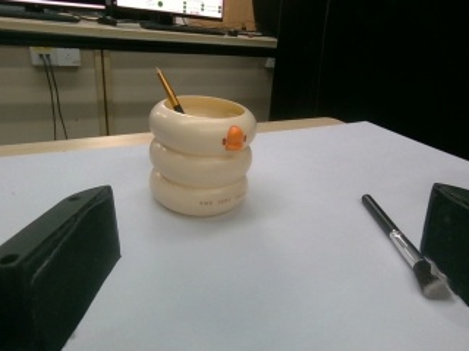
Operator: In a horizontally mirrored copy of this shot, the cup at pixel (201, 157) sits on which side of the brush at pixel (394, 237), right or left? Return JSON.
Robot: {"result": "right"}
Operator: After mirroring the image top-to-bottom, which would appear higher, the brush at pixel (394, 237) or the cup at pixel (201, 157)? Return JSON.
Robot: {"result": "the brush"}
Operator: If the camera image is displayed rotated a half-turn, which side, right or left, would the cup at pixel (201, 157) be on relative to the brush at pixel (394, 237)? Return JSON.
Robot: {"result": "right"}
